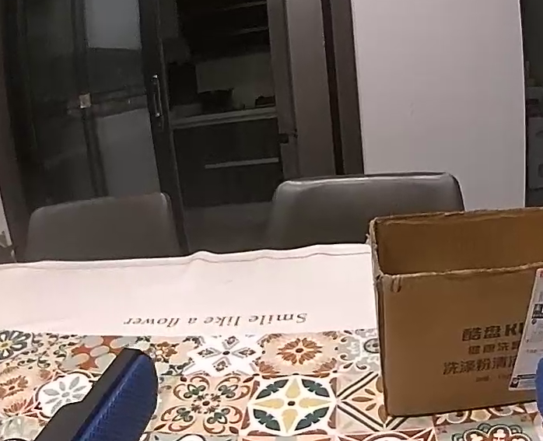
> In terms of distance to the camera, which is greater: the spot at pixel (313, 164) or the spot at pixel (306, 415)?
The spot at pixel (313, 164).
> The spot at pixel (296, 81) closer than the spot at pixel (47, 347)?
No.
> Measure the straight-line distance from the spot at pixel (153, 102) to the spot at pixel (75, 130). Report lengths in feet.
1.3 ft.
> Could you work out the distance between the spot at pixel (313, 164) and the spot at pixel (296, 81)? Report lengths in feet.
1.1 ft.
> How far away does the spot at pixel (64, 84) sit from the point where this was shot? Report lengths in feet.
6.0 ft.
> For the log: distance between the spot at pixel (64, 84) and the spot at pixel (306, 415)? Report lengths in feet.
6.0 ft.
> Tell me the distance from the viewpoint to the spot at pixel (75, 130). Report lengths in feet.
6.2 ft.
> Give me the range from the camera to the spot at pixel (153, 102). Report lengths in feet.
5.8 ft.
